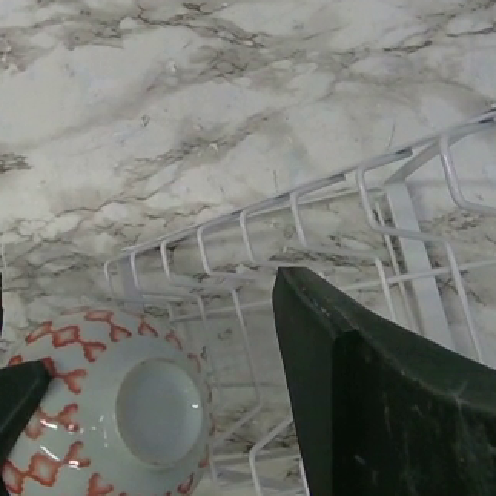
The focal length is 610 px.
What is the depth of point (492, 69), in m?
0.39
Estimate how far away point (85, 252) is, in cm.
46.7
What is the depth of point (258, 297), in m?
0.43
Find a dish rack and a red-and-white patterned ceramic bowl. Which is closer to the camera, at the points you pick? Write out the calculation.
Dish rack: at (472, 235), depth ≈ 38.8 cm
Red-and-white patterned ceramic bowl: at (109, 458), depth ≈ 25.8 cm
Comparison: 25.8 < 38.8
Closer: red-and-white patterned ceramic bowl
